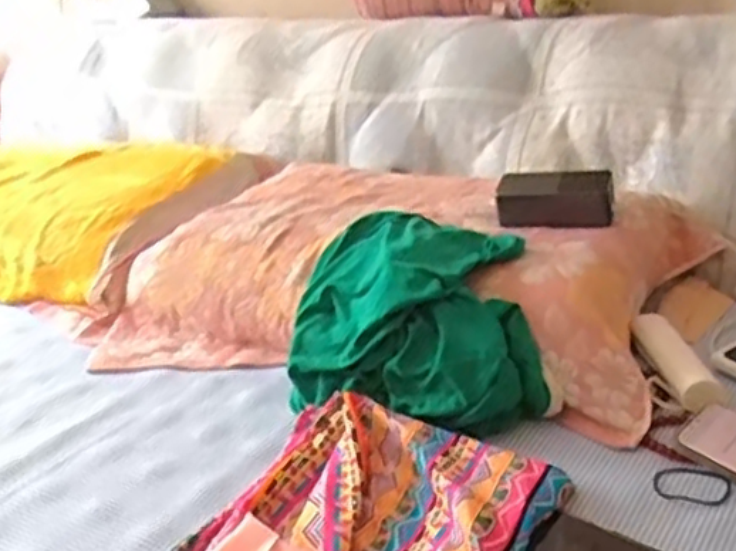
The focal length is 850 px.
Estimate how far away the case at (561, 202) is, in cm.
97.5
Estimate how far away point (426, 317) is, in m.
0.814
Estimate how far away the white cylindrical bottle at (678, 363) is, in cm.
87.6
